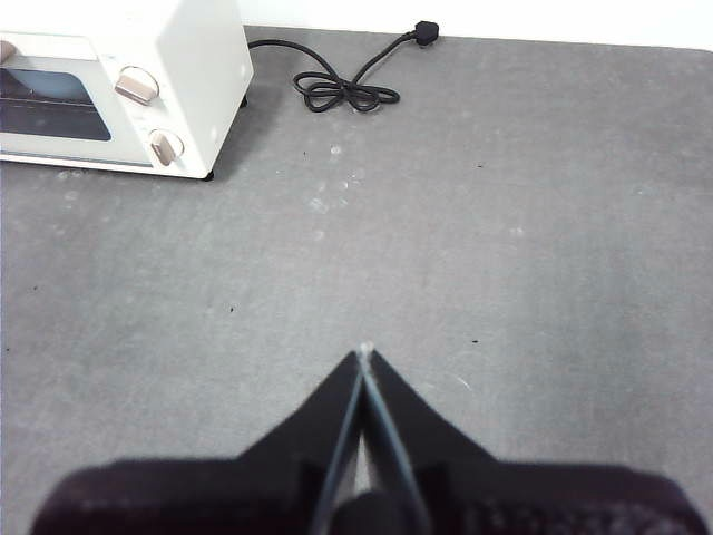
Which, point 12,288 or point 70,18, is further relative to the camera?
point 12,288

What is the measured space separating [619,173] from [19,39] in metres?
0.655

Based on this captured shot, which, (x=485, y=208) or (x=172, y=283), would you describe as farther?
(x=485, y=208)

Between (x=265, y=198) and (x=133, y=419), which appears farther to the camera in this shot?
(x=265, y=198)

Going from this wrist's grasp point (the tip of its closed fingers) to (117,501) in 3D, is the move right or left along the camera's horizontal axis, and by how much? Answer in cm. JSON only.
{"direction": "left", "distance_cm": 2.5}

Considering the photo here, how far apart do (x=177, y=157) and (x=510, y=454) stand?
17.89 inches

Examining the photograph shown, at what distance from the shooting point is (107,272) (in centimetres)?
54.3

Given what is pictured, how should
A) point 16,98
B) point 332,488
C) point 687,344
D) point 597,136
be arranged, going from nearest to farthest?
point 332,488
point 687,344
point 16,98
point 597,136

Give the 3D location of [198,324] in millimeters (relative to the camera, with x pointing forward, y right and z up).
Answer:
(507, -168, -59)

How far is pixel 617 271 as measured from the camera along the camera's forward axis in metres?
0.538

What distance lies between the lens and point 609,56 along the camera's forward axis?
75.8cm

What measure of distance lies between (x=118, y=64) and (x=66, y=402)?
12.36 inches

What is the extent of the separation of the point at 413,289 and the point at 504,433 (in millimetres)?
166

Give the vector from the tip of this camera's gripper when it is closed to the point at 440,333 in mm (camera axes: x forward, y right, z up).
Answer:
(366, 75, -42)

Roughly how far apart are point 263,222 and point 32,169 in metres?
0.309

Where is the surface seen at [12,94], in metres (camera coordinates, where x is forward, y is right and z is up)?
(0.524, -0.368, 0.179)

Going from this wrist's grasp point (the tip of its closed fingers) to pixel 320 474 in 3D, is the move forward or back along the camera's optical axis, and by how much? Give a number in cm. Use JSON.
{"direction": "back", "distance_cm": 6.3}

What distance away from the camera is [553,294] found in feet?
1.715

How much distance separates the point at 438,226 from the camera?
0.578 metres

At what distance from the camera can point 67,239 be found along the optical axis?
0.569m

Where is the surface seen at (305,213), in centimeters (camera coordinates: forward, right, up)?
(59.1, -7.0, 6.2)

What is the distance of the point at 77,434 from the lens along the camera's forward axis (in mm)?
446

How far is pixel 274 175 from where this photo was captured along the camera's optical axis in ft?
2.054

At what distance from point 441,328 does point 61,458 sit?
1.181 feet

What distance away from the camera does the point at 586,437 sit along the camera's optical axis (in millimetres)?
440

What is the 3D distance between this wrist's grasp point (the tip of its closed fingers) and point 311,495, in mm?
70

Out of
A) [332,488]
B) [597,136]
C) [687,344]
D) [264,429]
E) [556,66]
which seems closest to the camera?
[332,488]
